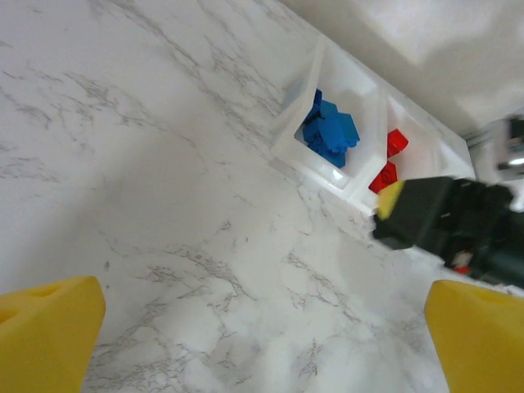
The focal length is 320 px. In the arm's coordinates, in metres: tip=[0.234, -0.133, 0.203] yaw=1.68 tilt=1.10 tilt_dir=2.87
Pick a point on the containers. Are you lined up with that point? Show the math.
Containers: at (323, 173)
Spot straight below the gripper: (113, 327)
Gap right in the picture ≈ 0.195 m
Gap up in the picture ≈ 0.179 m
Picture right, in the arm's axes = (cos(yaw), sin(yaw)) = (cos(1.68), sin(1.68)) = (-0.109, 0.994)
Picture up, in the arm's axes = (-sin(yaw), cos(yaw)) = (-0.994, -0.109)
Move = gap right * picture right + gap up * picture up = 0.195 * (-0.109, 0.994) + 0.179 * (-0.994, -0.109) = (-0.199, 0.174) m
Goal = tip + move = (0.234, -0.133) + (-0.199, 0.174) = (0.035, 0.041) m
Length of the move = sqrt((-0.199)^2 + 0.174^2) = 0.264 m
Lined up (within 0.02 m)? 0.264 >= 0.02, so no
